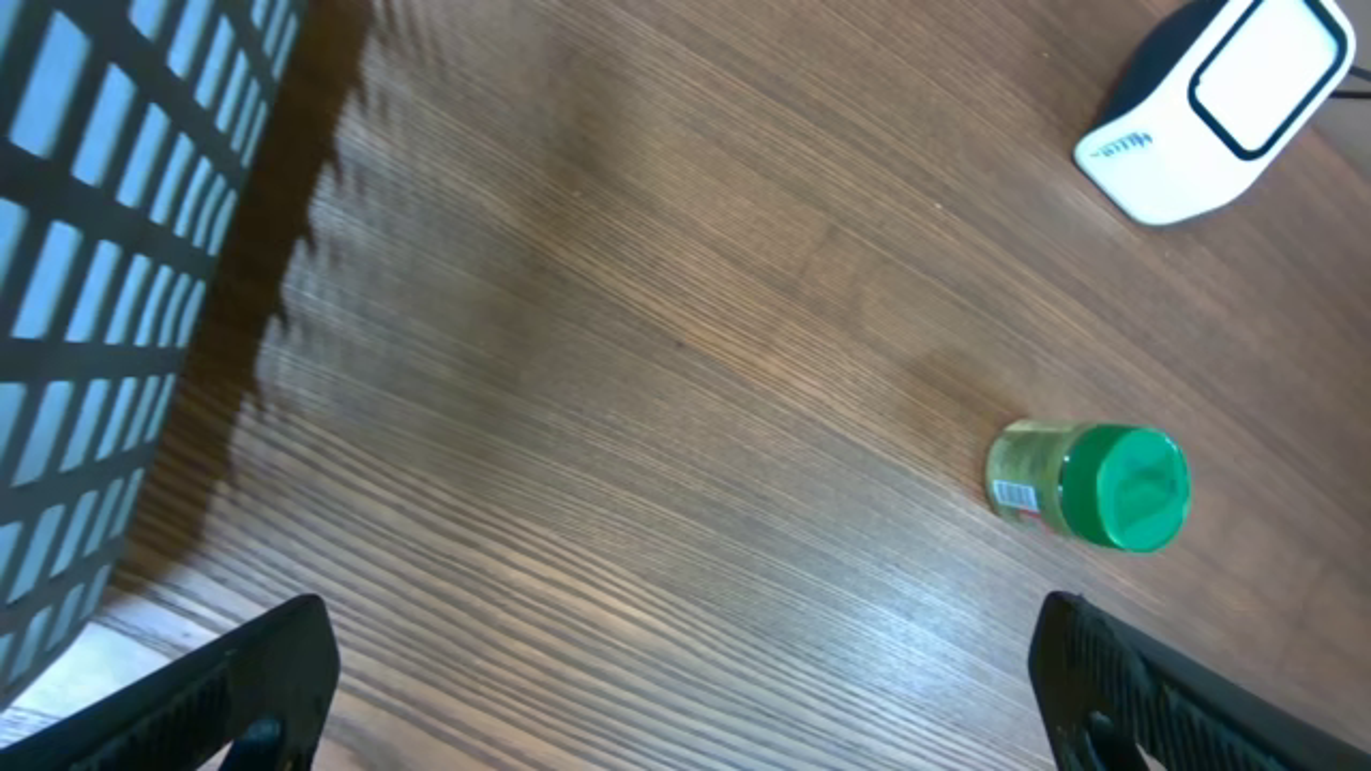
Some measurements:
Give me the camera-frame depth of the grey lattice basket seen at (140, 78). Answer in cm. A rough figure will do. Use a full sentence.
The camera is separated from the grey lattice basket seen at (140, 78) by 16 cm.
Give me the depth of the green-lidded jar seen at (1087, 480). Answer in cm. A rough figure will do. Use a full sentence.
The camera is separated from the green-lidded jar seen at (1087, 480) by 35 cm.
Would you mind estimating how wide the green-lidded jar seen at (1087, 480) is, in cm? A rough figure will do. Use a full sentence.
The real width of the green-lidded jar seen at (1087, 480) is roughly 6 cm.
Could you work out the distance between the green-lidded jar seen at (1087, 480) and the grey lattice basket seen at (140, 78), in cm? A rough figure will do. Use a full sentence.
The distance from the green-lidded jar seen at (1087, 480) to the grey lattice basket seen at (140, 78) is 40 cm.
